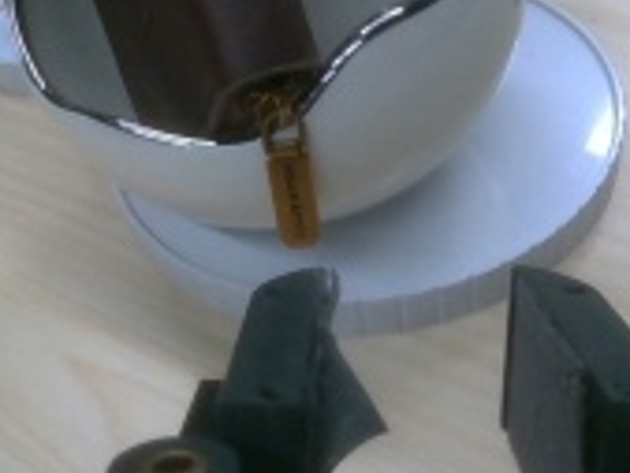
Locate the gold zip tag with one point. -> (292, 191)
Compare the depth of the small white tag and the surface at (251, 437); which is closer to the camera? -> I can't tell, because I don't see any small white tag.
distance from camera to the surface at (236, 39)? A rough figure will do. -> about 163mm
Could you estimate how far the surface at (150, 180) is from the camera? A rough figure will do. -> about 198mm
